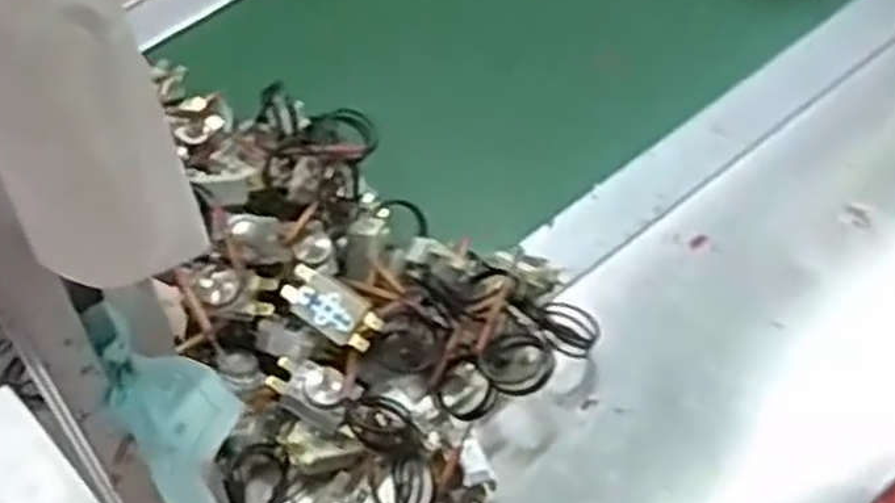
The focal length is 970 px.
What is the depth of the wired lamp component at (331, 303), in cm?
56.0
